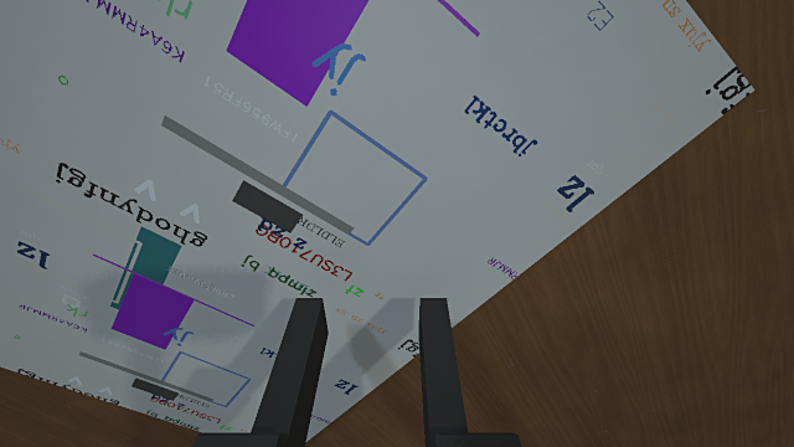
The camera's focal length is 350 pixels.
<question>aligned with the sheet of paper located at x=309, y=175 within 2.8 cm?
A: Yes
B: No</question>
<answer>B</answer>
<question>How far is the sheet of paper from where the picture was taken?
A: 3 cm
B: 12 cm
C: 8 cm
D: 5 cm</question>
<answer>B</answer>
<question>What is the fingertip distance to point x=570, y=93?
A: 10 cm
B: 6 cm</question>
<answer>A</answer>
